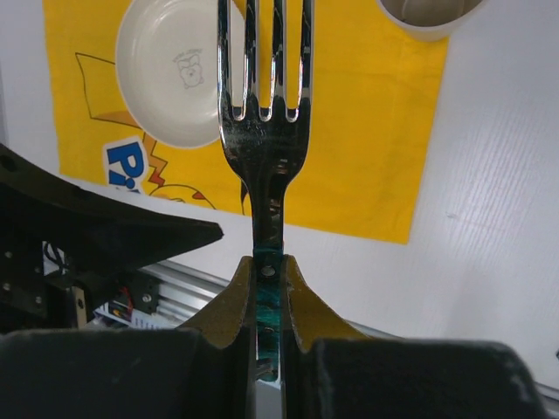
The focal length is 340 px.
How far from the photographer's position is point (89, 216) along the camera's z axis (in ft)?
0.52

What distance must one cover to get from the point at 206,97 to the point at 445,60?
0.28 metres

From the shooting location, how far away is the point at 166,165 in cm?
49.3

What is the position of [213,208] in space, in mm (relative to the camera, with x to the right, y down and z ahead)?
(-93, -6, 485)

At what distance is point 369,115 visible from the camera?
381 mm

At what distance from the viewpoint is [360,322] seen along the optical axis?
0.46 m

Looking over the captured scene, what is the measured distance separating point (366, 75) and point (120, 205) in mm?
302

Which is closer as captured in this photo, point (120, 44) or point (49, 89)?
point (120, 44)

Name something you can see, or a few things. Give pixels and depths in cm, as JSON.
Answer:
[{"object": "paper cup", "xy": [428, 16], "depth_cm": 33.8}, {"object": "fork", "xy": [265, 148], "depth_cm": 11.6}, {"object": "white plate", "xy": [175, 70], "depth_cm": 44.4}]

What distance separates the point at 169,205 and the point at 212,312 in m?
0.45

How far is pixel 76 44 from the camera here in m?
0.49

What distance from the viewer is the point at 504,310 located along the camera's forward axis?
39.1cm

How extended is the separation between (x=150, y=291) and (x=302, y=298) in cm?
52.6

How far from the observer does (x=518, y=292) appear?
380 millimetres

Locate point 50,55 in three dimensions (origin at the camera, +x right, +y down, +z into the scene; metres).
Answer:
(-0.344, -0.236, 0.507)

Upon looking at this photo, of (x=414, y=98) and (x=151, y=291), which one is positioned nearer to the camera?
(x=414, y=98)

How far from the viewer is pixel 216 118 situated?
440 mm
